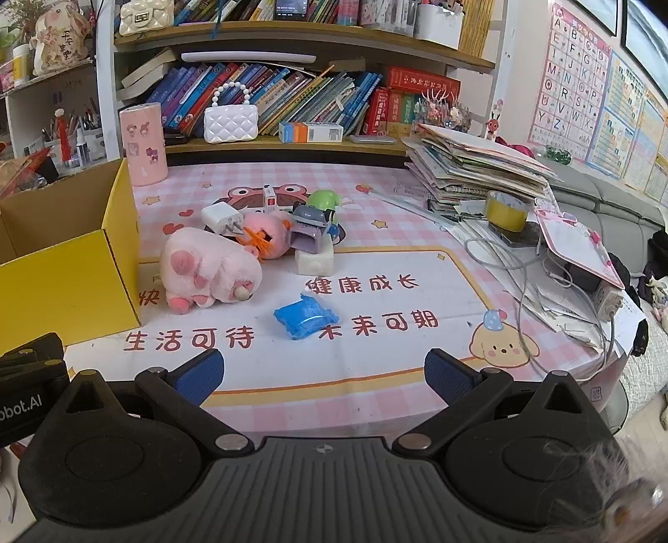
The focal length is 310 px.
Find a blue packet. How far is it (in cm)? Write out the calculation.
Pixel: (304, 318)
Edges: (285, 329), (323, 306)
Apparent size = √((323 − 285)² + (329 − 306)²) = 44 px
Actual size ≈ 4.3 cm
Depth = focal length × actual size ÷ apparent size = 310 × 4.3 ÷ 44 = 30.3 cm
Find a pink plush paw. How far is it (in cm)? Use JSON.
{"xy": [201, 281], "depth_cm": 28.1}
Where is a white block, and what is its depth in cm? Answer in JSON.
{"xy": [315, 265], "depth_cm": 36.5}
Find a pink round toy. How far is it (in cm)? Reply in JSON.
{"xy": [266, 234], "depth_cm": 36.1}
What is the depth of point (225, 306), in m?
0.322
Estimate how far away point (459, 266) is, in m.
0.421
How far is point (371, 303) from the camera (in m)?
0.348
